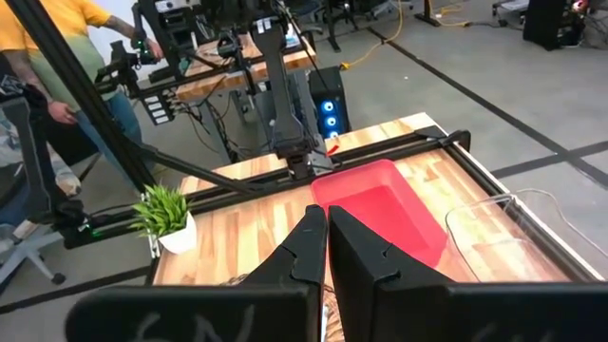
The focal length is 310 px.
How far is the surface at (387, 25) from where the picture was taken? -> Around 4.533 metres
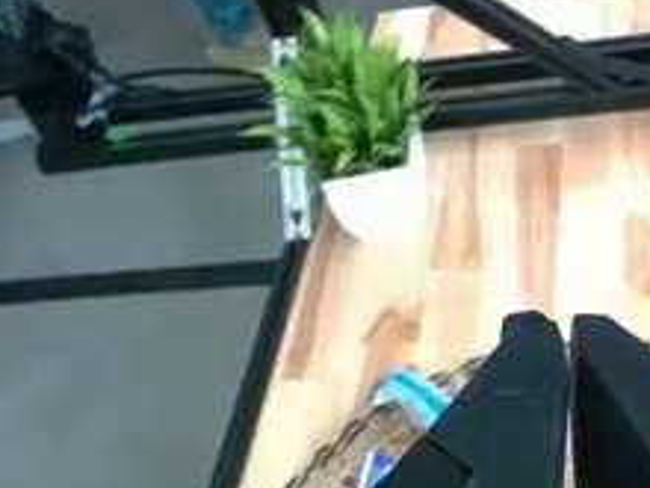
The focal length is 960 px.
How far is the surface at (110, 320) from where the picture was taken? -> Around 1.958 metres
